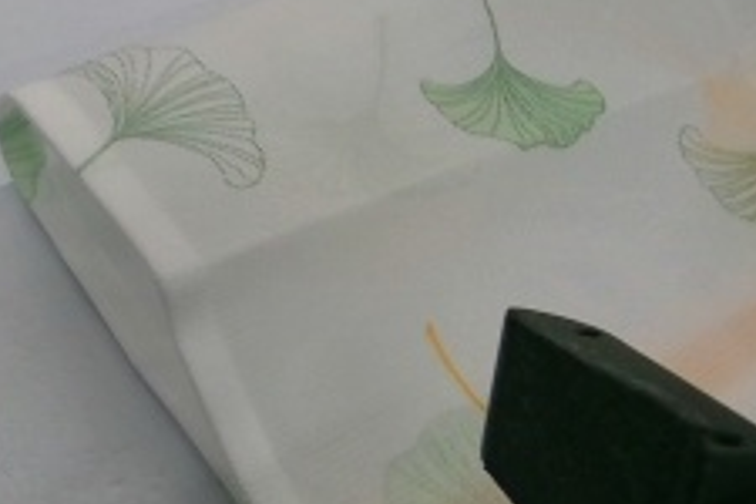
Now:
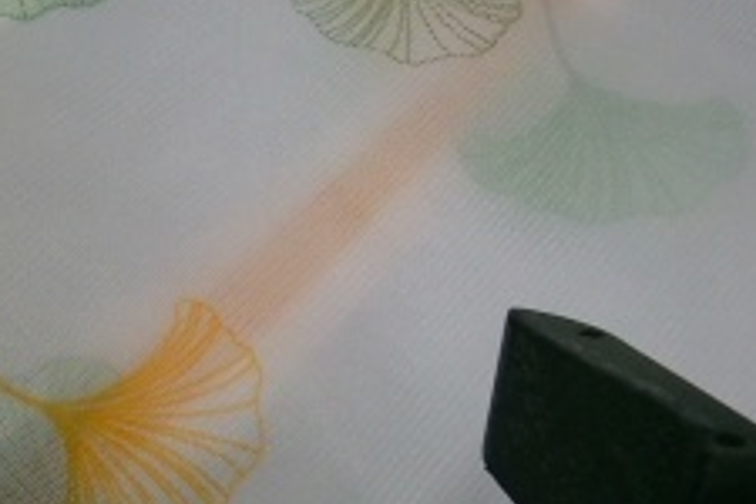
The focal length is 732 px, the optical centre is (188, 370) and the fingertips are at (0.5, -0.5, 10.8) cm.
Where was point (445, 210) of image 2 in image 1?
out of view
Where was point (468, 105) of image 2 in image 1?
out of view
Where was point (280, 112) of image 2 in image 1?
[688, 257]
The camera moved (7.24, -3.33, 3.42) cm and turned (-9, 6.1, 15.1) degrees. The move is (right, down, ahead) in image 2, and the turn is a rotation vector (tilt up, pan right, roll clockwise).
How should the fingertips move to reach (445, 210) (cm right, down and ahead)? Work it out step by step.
Same point in image 1: out of view, so can't triangulate
Depth by eye ~ 14.7 cm
Right of the camera = (x - centre x) * depth / focal length = (445 - 188) * 14.7 / 732 = 5.2 cm
Down from the camera = (y - centre y) * depth / focal length = (210 - 370) * 14.7 / 732 = -3.2 cm
Offset = (right, down, depth) - fingertips = (5.2, -3.2, 14.7) - (0.5, -0.5, 10.8) = (4.7, -2.7, 3.9) cm
Would closing now pinch that exact spot? no
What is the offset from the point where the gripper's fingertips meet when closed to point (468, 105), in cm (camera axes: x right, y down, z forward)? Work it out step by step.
Same point in image 1: out of view, so can't triangulate
Depth by eye ~ 15.6 cm
Right of the camera = (x - centre x) * depth / focal length = (468 - 188) * 15.6 / 732 = 6.0 cm
Down from the camera = (y - centre y) * depth / focal length = (105 - 370) * 15.6 / 732 = -5.6 cm
Offset = (right, down, depth) - fingertips = (6.0, -5.6, 15.6) - (0.5, -0.5, 10.8) = (5.5, -5.1, 4.8) cm
Would closing now pinch that exact spot? no
